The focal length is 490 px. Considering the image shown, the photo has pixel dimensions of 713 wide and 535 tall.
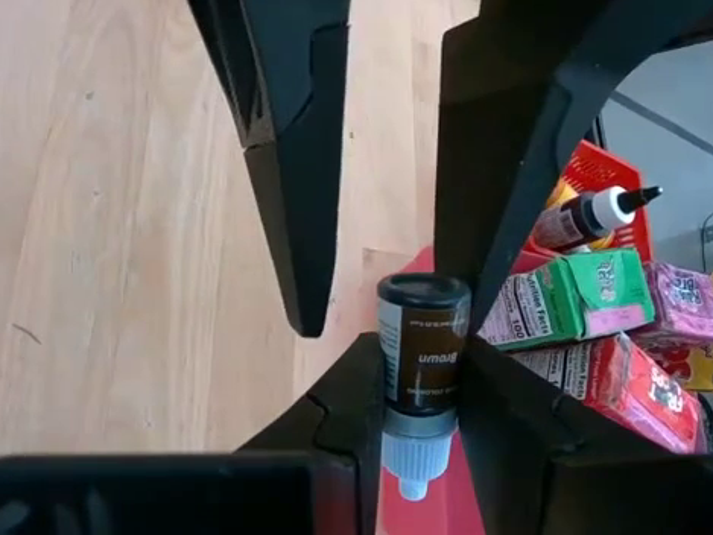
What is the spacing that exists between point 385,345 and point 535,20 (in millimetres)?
71

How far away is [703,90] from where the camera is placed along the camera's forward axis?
276.8 cm

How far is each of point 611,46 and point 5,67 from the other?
0.28 metres

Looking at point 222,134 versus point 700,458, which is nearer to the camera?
point 700,458

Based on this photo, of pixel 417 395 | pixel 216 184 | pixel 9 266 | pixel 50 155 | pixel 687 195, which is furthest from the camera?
pixel 687 195

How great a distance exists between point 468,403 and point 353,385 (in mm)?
24

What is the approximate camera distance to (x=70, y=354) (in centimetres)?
23.2

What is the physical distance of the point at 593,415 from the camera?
67 mm

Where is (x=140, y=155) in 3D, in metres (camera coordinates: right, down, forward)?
(-0.118, -0.061, 0.272)

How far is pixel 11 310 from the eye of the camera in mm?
225

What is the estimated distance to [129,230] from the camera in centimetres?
25.9

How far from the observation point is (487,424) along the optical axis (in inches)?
3.12

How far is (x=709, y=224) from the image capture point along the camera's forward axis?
7.855ft

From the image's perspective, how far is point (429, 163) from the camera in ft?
1.26

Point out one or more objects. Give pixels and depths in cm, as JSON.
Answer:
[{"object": "small dark bottle", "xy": [424, 359], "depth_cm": 9.1}]

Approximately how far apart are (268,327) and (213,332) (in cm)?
3.1

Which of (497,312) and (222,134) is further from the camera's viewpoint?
(222,134)

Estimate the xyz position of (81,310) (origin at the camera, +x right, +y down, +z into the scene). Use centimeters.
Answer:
(-13.2, 2.1, 23.9)
